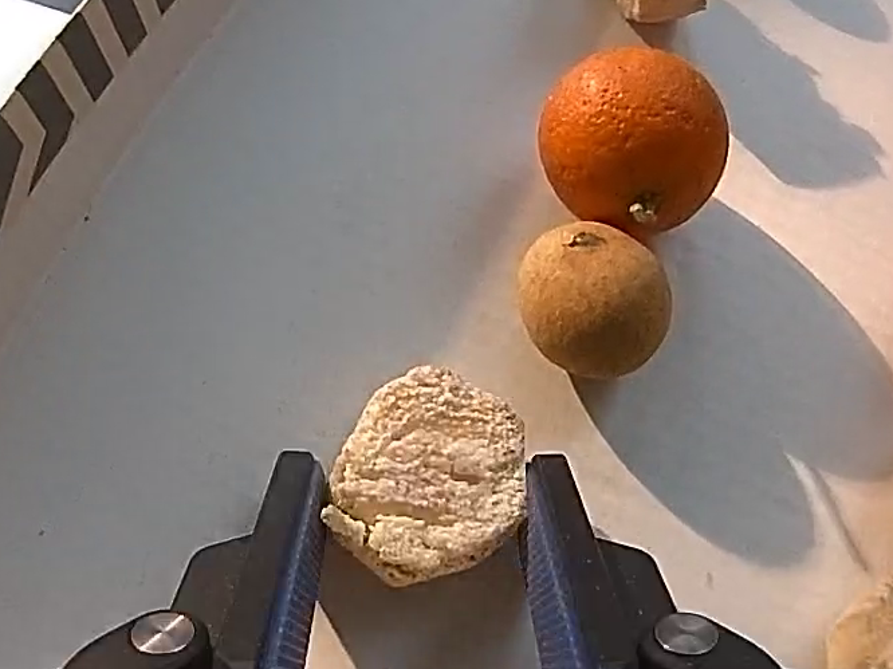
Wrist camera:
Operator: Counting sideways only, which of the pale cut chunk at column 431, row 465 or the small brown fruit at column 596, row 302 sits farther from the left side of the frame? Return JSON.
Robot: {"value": "the small brown fruit"}
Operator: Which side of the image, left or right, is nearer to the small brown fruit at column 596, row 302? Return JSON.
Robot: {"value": "right"}
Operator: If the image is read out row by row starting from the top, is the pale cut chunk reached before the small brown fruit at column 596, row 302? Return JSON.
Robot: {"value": "no"}
